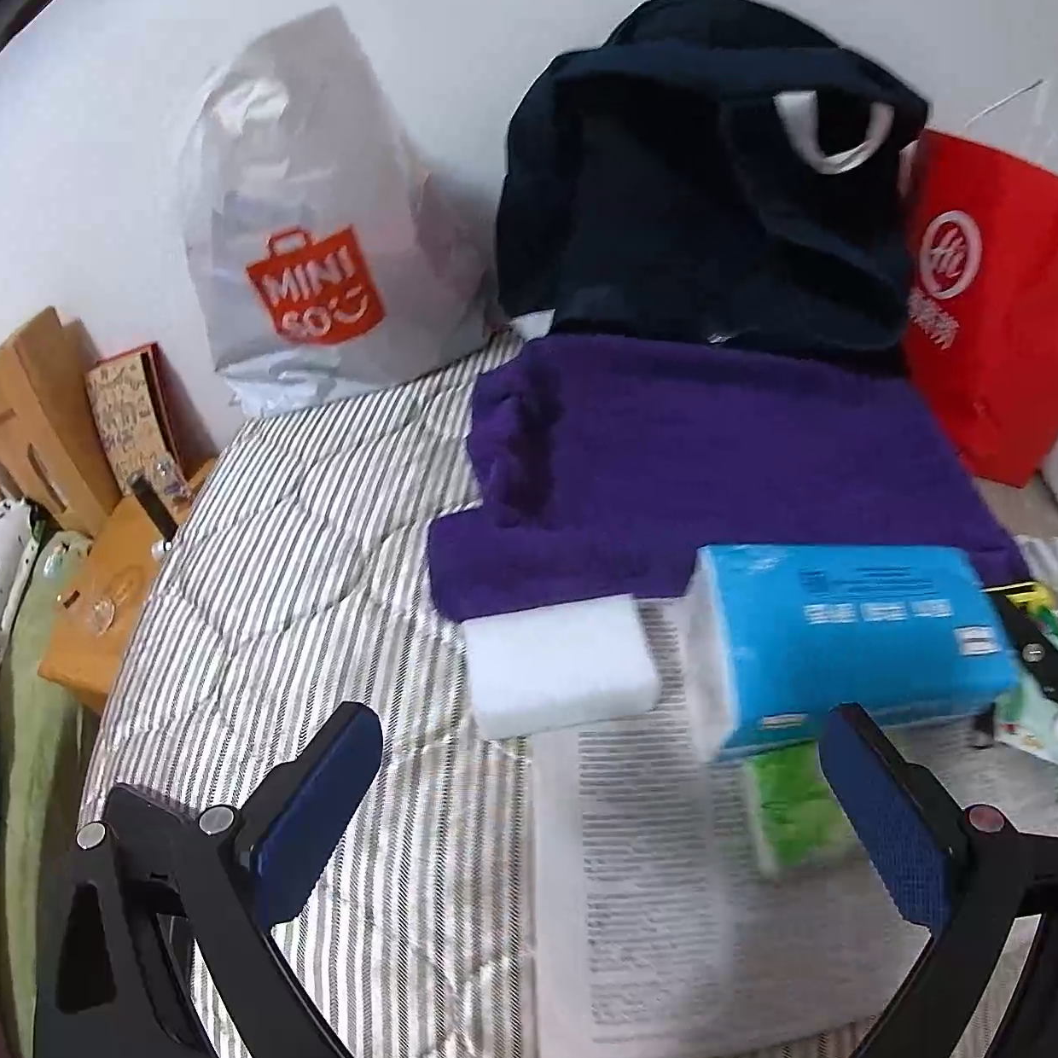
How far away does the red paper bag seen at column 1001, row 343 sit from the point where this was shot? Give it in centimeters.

About 28.8 cm

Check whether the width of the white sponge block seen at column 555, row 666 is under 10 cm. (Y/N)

Y

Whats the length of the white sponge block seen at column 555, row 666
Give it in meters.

About 0.080 m

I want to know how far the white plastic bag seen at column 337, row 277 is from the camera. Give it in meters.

About 0.286 m

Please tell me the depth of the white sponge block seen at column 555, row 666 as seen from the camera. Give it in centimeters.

About 22.4 cm

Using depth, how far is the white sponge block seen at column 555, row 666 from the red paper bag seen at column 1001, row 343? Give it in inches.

About 15.4 in

